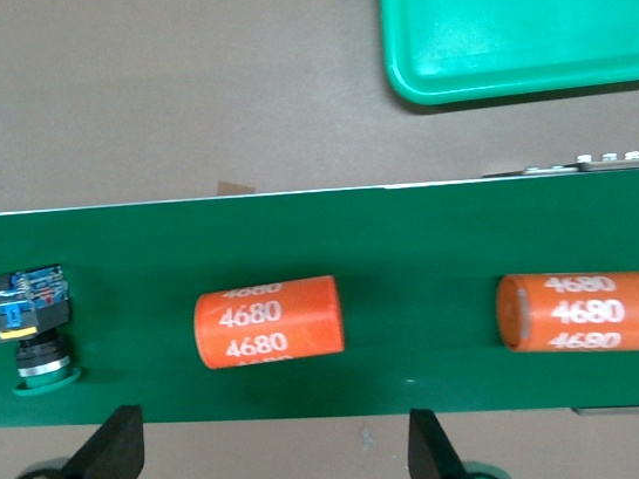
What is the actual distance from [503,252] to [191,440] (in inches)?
11.57

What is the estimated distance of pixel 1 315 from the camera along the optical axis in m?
0.268

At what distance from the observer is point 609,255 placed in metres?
0.278

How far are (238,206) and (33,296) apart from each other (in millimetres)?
140

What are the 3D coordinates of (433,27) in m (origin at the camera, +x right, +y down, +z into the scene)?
(0.082, -0.152, 0.331)

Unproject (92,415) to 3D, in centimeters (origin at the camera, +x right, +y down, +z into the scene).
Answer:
(-15.6, 12.1, 30.1)

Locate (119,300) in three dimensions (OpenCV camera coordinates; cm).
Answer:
(-13.1, 4.0, 29.2)

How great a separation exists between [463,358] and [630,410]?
0.372ft

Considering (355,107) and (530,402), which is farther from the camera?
(355,107)

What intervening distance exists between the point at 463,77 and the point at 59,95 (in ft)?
1.001

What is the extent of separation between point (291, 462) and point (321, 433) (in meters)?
0.037

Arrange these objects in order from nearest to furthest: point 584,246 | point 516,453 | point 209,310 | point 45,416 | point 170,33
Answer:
point 209,310 → point 584,246 → point 45,416 → point 170,33 → point 516,453

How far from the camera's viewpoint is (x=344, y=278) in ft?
0.930

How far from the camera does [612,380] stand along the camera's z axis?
0.934 feet

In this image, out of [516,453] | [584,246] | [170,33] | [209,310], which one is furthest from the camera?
[516,453]

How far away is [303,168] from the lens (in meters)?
0.348

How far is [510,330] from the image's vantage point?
0.263 meters

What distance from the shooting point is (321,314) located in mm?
231

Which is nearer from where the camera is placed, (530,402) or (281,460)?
(530,402)

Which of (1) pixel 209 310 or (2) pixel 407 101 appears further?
(2) pixel 407 101

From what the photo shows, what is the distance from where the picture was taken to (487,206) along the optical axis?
0.906 feet

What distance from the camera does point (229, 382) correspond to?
292mm

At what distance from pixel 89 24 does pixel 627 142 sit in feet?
1.344
